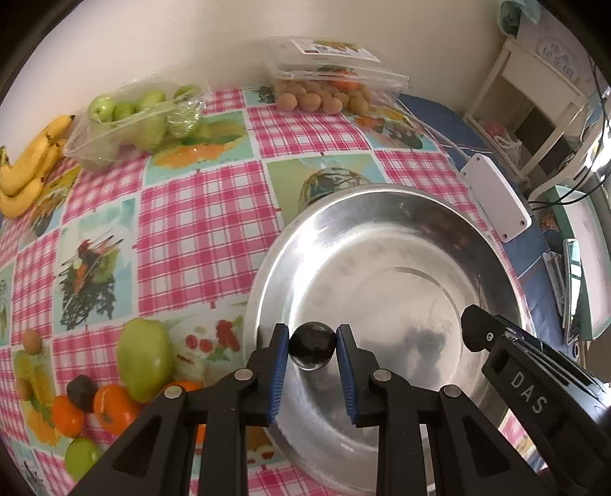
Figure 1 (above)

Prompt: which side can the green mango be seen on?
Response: left

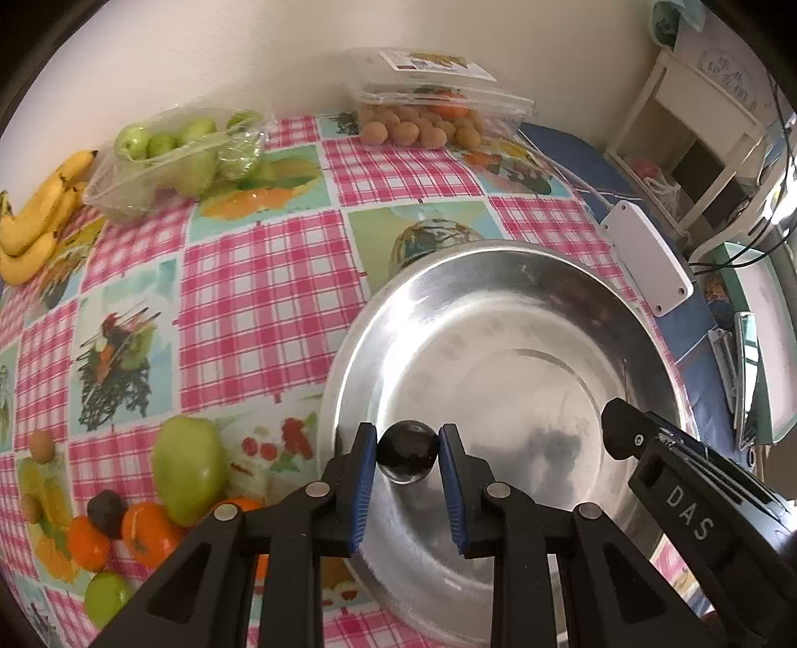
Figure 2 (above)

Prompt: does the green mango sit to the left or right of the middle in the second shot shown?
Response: left

